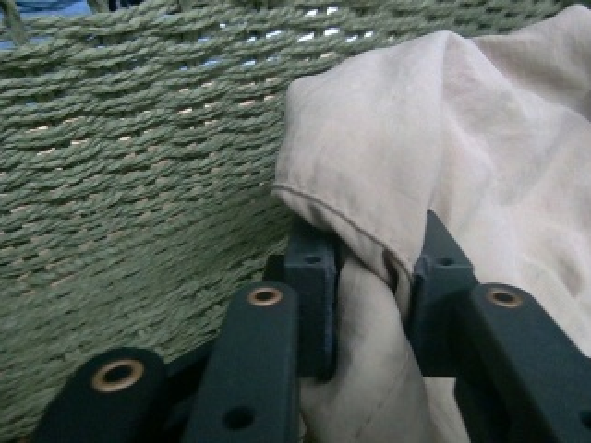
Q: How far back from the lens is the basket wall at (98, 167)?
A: Around 6.2 inches
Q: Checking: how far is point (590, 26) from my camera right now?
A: Around 6.7 inches
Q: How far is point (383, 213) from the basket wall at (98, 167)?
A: Around 4.7 inches
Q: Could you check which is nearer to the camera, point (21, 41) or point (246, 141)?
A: Point (21, 41)
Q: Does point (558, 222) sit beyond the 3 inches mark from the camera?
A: Yes
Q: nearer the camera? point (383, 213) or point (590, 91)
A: Point (383, 213)
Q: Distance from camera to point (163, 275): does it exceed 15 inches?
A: No
